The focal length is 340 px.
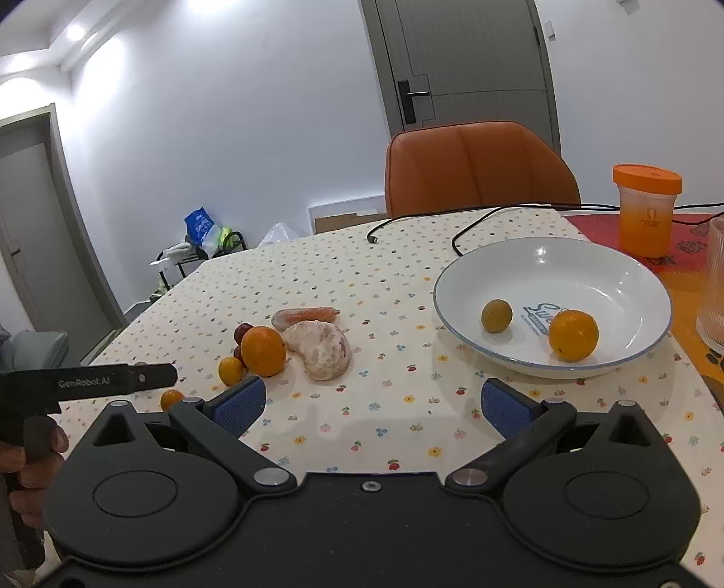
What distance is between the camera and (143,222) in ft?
6.738

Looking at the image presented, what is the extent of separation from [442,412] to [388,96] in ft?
5.559

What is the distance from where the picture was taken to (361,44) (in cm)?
137.2

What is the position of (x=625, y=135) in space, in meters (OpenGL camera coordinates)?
(0.898, 0.588, -0.843)

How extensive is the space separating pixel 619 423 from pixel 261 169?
2013 millimetres

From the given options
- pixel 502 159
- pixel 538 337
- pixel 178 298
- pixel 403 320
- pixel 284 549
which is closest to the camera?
pixel 284 549

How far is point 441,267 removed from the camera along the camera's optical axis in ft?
1.328

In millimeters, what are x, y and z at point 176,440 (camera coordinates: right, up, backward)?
(-54, -38, -76)

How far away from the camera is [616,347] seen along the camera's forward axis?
0.212 meters

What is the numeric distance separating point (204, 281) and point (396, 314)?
39.8 centimetres

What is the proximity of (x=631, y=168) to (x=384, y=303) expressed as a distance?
1.231ft

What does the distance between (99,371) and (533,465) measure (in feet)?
0.753

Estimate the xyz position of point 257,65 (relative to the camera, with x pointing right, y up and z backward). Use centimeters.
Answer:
(-63.8, 130.5, -147.0)

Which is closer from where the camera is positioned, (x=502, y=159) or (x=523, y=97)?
(x=502, y=159)

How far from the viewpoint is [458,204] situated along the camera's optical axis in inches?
28.05

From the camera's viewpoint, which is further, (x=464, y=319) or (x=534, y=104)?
(x=534, y=104)

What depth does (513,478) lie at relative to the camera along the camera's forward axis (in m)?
0.054

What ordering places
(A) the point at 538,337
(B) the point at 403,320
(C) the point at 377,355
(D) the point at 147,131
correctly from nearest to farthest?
1. (A) the point at 538,337
2. (C) the point at 377,355
3. (B) the point at 403,320
4. (D) the point at 147,131

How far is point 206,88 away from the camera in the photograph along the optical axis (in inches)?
61.07

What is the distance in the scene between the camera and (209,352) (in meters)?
0.345

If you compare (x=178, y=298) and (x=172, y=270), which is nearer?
(x=178, y=298)

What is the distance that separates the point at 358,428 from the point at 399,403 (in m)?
0.035

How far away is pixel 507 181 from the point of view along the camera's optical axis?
719 millimetres
